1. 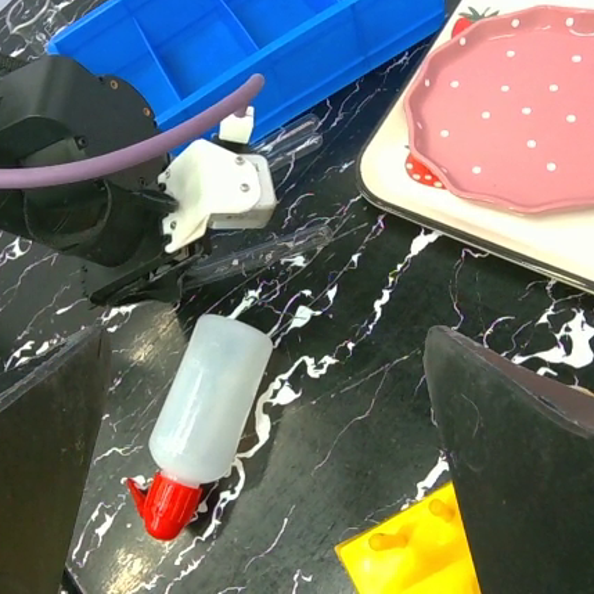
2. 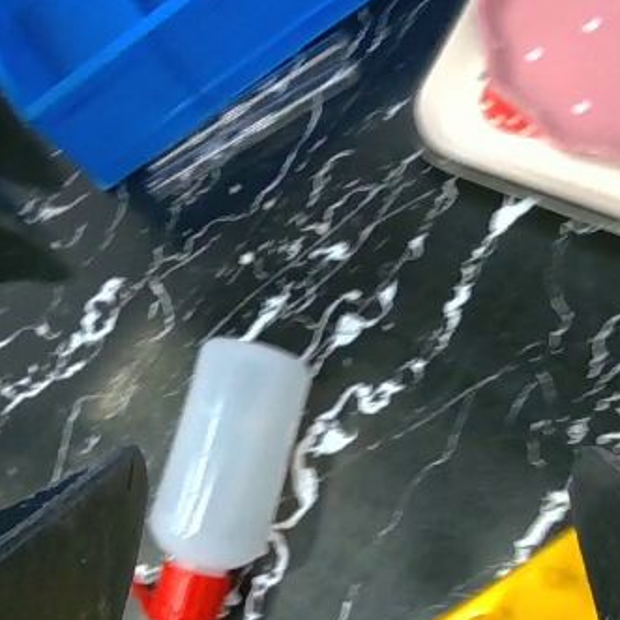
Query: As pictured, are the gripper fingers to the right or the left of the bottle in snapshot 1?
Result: right
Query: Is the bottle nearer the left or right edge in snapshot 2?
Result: left
